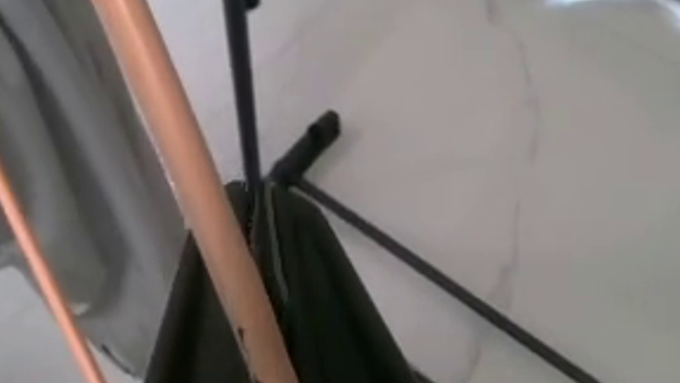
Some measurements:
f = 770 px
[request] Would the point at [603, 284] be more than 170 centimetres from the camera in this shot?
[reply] no
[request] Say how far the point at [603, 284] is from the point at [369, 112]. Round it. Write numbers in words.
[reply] forty-five centimetres
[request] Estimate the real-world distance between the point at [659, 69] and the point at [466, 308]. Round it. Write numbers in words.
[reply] fifty-five centimetres
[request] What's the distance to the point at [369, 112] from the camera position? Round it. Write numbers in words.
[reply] one hundred thirty-five centimetres
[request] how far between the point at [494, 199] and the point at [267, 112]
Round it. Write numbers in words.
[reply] forty centimetres
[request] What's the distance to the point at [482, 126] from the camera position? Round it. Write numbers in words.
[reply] one hundred thirty-four centimetres
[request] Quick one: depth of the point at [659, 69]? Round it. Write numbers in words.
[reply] one hundred forty centimetres
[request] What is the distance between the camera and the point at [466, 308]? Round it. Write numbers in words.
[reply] one hundred nineteen centimetres
